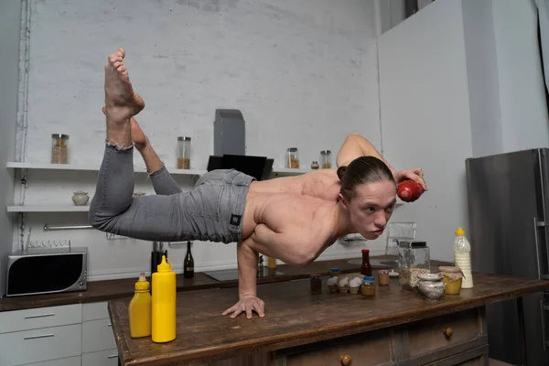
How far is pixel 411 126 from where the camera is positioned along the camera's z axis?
417 cm

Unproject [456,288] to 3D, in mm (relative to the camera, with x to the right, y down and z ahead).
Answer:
(896, 522, 1830)

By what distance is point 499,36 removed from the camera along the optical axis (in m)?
3.82

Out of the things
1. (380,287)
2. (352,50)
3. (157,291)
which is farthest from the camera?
(352,50)

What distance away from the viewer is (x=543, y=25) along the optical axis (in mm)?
3445

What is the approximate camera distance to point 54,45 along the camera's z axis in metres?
3.04

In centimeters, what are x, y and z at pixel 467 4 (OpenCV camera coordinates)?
(190, -176, 366)

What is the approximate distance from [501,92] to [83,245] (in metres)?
4.17

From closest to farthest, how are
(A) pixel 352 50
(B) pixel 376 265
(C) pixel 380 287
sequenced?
(C) pixel 380 287
(B) pixel 376 265
(A) pixel 352 50

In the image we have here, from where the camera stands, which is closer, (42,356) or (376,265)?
(42,356)

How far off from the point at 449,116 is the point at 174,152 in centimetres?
272

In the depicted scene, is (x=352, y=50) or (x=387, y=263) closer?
(x=387, y=263)

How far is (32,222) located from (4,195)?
35 cm

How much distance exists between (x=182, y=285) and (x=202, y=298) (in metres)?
0.89

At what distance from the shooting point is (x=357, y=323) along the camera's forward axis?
4.62ft

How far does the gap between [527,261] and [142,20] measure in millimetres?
3784

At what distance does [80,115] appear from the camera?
3084mm

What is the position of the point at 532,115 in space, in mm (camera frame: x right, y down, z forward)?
(2484, -649, 3576)

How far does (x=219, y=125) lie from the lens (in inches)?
134

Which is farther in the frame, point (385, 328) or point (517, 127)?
point (517, 127)

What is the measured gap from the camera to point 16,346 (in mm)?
2207

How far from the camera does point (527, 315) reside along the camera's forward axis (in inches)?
110

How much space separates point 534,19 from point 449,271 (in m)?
3.11
